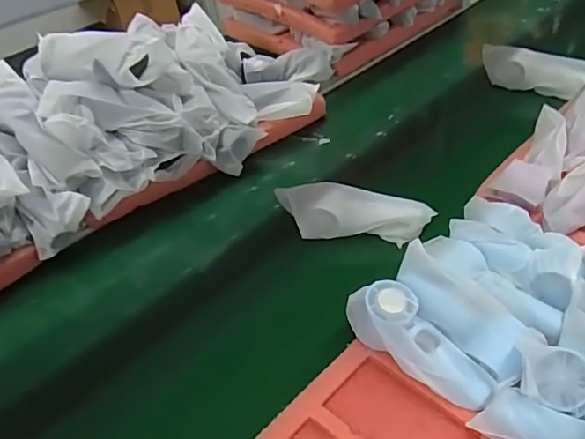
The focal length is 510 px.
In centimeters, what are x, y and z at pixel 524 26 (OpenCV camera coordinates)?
(97.1, -79.2, 209.6)

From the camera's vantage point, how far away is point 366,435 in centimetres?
46.0

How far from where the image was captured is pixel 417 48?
4.212ft

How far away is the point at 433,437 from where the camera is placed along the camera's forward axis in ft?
1.460

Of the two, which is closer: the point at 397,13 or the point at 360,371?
the point at 360,371

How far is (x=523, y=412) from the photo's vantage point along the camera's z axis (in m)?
0.408

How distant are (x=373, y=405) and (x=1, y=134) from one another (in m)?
0.594

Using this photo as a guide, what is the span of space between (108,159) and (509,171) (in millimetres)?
530

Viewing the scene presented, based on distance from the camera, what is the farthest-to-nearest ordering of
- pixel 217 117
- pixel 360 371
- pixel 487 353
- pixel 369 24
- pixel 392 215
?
1. pixel 369 24
2. pixel 217 117
3. pixel 392 215
4. pixel 360 371
5. pixel 487 353

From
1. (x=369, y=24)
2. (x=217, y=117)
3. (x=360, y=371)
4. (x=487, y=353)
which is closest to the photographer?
(x=487, y=353)

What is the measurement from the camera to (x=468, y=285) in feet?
1.648

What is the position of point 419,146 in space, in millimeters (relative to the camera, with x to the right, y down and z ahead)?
(324, -179, 1267)

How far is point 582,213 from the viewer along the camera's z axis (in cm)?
59.2

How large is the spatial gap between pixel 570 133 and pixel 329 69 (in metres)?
0.460

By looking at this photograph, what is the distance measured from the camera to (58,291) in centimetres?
75.9

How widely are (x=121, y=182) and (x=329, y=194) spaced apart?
283 millimetres

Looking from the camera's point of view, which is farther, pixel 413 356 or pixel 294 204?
pixel 294 204

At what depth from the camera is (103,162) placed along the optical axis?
2.388ft

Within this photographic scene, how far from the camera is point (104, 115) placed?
73.7 cm

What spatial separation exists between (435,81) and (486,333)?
744 millimetres

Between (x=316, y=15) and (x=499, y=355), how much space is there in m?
0.776

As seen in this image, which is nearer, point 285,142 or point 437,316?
point 437,316

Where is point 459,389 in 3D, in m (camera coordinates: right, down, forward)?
(0.159, 0.161, 0.450)
